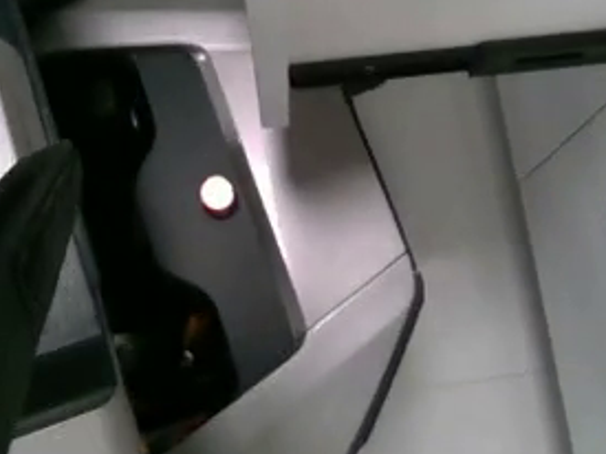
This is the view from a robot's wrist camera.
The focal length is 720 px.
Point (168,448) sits 52.2 cm from the camera.
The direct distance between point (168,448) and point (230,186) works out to 19.4 cm.
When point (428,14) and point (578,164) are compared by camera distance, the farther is point (578,164).
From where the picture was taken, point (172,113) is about 56.9 cm away.
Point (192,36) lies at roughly 58.9 cm from the camera.
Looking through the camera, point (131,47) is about 58.3 cm away.
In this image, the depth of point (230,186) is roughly 54.4 cm.
